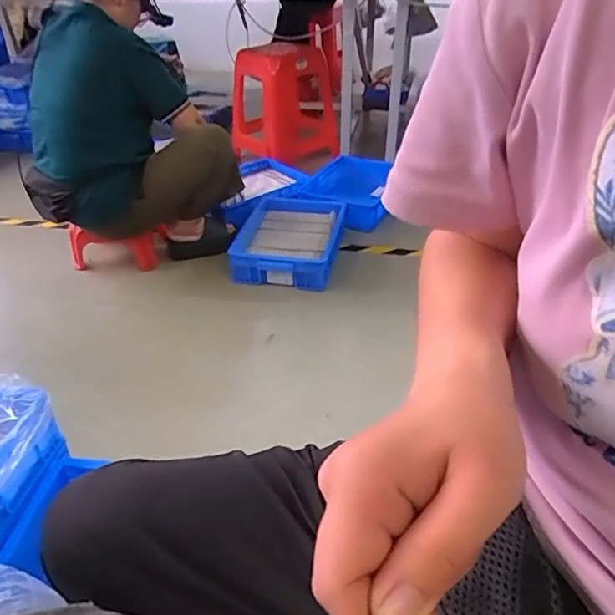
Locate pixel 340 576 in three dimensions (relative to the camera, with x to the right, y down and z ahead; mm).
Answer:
(10, 84, 165)

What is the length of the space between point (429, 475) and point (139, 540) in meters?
0.327

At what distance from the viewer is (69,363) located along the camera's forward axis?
1452mm

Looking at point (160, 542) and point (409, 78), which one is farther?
point (409, 78)

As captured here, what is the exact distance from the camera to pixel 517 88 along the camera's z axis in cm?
22.5

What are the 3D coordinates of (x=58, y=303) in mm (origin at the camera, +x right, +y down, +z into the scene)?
(-684, -10, 1464)

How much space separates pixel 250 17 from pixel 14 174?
1.261 metres

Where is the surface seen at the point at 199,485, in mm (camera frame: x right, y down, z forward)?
(-94, 155, 463)

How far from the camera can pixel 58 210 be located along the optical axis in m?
1.374

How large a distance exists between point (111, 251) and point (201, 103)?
99.9 cm

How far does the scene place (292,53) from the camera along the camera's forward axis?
7.038ft

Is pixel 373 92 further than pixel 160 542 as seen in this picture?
Yes

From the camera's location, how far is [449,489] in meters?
0.174

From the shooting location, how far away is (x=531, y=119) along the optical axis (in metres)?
0.225

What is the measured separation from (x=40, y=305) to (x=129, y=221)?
13.00 inches

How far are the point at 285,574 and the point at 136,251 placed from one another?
133.6 cm

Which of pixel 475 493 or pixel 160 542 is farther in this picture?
pixel 160 542

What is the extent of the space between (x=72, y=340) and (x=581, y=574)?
4.659 feet

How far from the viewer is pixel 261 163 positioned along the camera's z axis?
78.65 inches

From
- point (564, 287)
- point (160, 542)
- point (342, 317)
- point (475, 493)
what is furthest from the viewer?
point (342, 317)

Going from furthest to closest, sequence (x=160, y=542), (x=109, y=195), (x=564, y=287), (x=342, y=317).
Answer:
(x=342, y=317) > (x=109, y=195) > (x=160, y=542) > (x=564, y=287)

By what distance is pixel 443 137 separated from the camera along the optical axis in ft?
0.861

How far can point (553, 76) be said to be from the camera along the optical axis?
0.206 metres
